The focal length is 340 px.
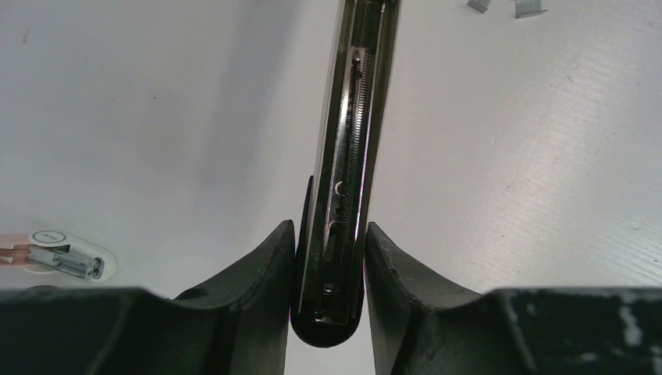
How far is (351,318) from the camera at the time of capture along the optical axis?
0.384 ft

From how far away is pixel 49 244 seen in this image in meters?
0.266

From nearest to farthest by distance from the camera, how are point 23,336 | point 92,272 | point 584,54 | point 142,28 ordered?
point 23,336, point 584,54, point 142,28, point 92,272

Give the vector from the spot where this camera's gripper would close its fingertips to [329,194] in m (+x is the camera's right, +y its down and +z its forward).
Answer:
(0.001, -0.016, -0.032)

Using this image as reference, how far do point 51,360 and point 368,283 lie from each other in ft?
0.359

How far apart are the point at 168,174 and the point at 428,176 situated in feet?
0.669

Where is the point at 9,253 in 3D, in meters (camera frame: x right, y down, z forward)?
(-0.246, 0.048, 0.253)

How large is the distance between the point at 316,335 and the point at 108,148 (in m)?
0.248

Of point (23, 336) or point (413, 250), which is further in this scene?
point (413, 250)

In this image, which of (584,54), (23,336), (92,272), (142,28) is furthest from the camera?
(92,272)

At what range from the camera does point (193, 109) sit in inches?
10.20

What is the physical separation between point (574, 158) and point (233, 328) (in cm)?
26.6

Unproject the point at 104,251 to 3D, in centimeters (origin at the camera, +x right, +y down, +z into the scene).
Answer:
(-19.4, 5.2, 28.2)

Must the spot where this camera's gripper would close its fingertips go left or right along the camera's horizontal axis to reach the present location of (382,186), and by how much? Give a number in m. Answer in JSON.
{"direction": "right", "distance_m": 0.038}

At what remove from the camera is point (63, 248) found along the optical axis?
0.272 m

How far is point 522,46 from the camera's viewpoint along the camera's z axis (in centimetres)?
23.1

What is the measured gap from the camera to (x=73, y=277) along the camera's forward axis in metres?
0.289

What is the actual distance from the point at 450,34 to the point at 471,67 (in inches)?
1.07

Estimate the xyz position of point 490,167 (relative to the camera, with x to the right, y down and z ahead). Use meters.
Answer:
(0.114, -0.017, 0.245)

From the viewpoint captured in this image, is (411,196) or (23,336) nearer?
(23,336)

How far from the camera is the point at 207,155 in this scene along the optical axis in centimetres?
26.4

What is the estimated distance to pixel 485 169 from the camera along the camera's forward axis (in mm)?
245

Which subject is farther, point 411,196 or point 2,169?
point 2,169

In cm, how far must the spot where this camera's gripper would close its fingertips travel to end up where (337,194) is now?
3.6

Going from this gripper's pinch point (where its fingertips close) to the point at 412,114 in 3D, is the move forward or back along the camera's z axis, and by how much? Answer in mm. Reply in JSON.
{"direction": "forward", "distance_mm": 95}

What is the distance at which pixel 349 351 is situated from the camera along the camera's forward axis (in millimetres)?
277

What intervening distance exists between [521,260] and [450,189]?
0.254ft
